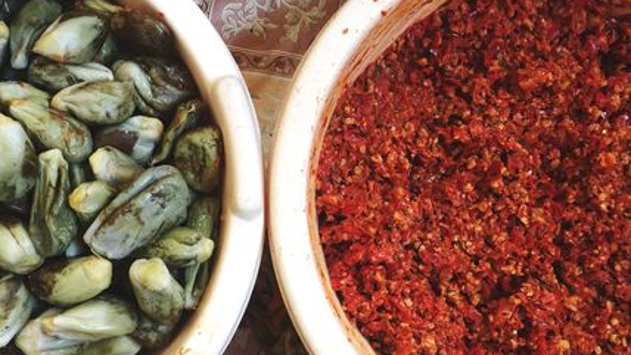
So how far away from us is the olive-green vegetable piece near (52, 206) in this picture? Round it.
The olive-green vegetable piece near (52, 206) sits about 31 in away.

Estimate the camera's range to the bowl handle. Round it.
33 in from the camera.

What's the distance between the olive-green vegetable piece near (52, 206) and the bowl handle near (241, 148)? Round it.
I'd say 5 in.

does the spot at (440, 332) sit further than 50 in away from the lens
no

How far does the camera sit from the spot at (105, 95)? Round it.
That's 32 in.

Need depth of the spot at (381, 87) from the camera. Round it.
It's about 36 in away.

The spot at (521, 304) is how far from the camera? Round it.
About 35 in from the camera.

